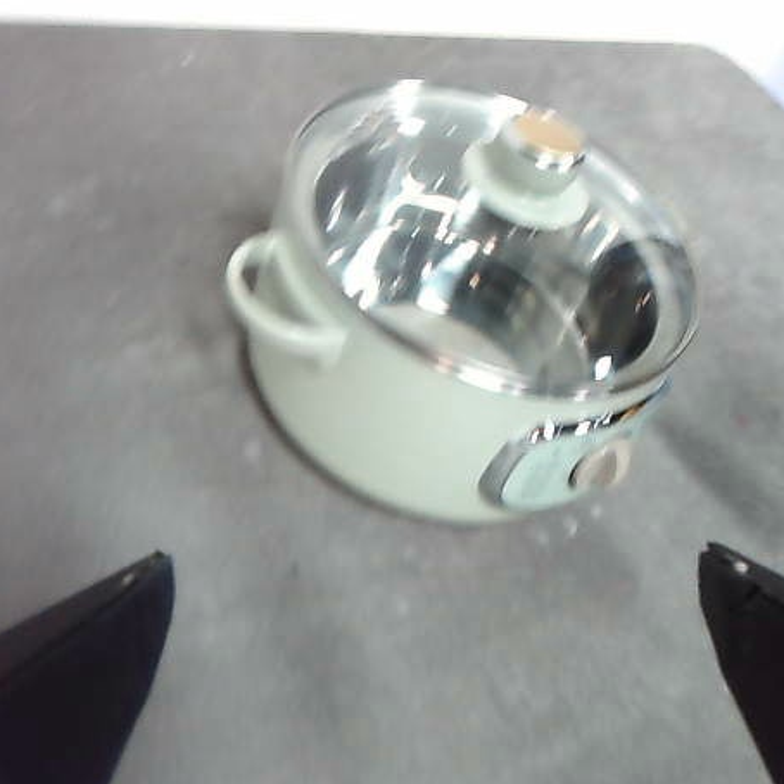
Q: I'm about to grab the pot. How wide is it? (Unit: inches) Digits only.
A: 8.5
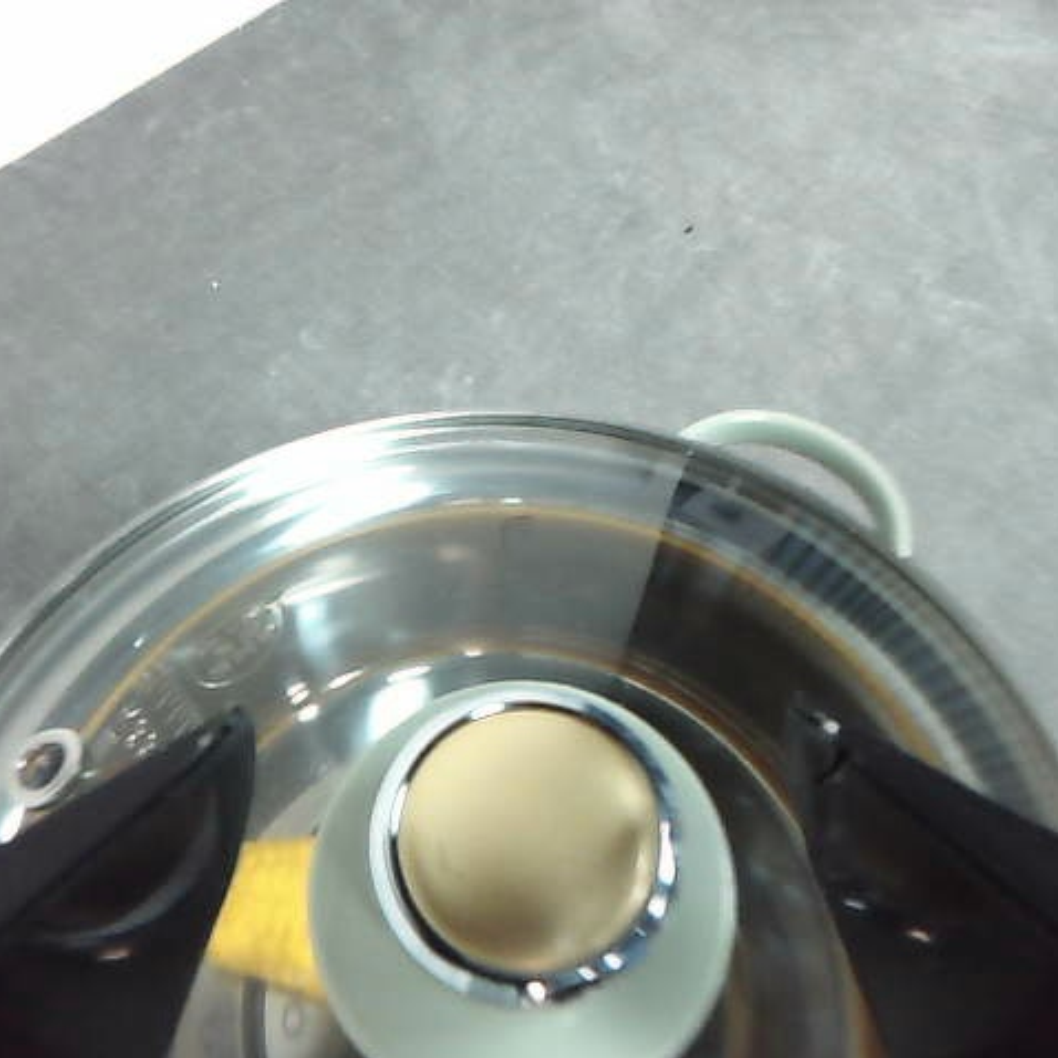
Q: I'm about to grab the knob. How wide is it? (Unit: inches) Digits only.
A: 1.5
